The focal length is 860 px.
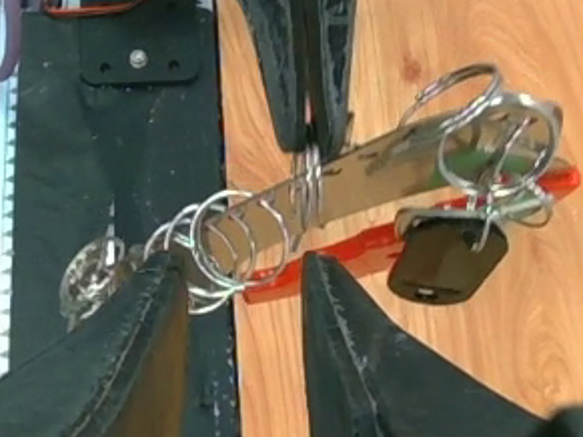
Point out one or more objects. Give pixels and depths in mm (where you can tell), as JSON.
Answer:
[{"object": "black-headed key", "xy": [441, 261]}, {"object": "silver key blade", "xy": [391, 161], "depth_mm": 174}]

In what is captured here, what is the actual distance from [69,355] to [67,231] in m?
0.385

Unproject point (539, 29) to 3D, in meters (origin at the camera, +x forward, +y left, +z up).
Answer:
(0.537, -0.155, 0.119)

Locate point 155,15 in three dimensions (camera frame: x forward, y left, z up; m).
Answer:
(0.508, 0.082, 0.123)

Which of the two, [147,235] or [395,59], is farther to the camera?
[395,59]

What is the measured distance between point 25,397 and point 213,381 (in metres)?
0.379

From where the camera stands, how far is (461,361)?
47.0 cm

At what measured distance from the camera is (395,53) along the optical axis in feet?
1.717

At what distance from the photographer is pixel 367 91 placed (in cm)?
51.4

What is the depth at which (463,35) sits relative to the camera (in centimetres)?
53.1

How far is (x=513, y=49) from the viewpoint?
0.531 m

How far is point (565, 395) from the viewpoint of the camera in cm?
48.9

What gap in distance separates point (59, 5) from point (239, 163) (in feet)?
0.489

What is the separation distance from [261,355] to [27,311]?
12.7cm

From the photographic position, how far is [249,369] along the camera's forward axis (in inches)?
18.10

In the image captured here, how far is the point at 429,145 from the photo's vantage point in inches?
6.73
